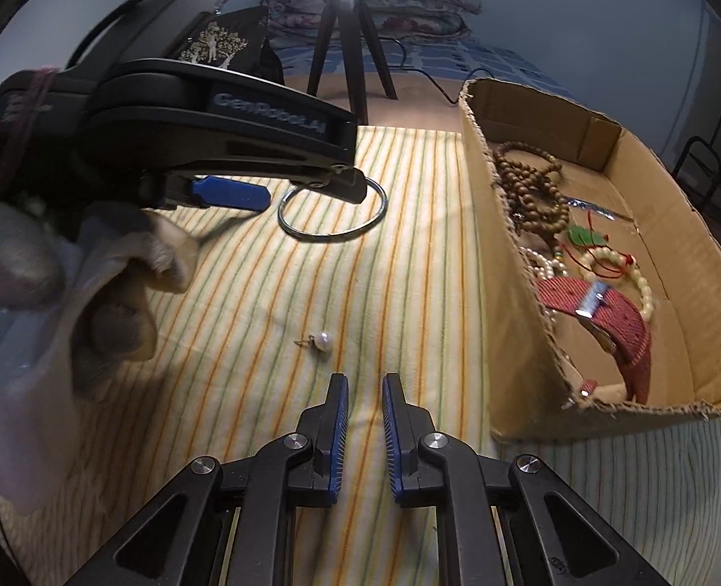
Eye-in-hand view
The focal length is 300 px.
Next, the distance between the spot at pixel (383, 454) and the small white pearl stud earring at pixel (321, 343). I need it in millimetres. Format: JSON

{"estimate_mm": 55}

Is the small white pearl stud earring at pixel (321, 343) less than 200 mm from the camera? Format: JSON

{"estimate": true}

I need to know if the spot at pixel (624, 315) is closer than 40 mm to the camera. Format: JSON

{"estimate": false}

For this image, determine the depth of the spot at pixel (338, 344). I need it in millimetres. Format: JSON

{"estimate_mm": 134}

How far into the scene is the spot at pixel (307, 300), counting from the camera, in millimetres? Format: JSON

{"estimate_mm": 148}

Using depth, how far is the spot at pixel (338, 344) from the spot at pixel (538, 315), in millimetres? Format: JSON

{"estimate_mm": 89}

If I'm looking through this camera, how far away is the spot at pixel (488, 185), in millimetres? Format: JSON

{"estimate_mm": 108}

